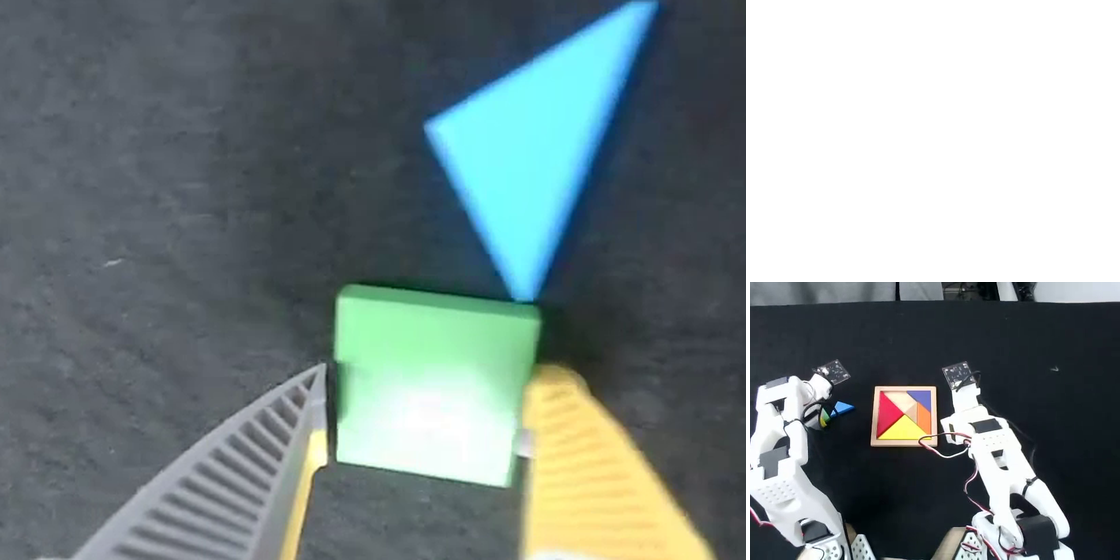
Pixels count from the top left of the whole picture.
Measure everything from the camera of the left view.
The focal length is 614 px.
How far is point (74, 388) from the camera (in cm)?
15.0
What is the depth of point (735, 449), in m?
0.11
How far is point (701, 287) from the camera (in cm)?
10.4
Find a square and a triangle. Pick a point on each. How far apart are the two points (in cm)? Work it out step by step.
Square: pixel (434, 381), depth: about 12.0 cm
Triangle: pixel (545, 149), depth: about 10.4 cm
Difference in the image plane: about 4.5 cm
Depth difference = 12.0 - 10.4 = 1.6 cm
Total distance = sqrt(difference in the image plane^2 + depth difference^2) = sqrt(4.5^2 + 1.6^2) = 4.8 cm
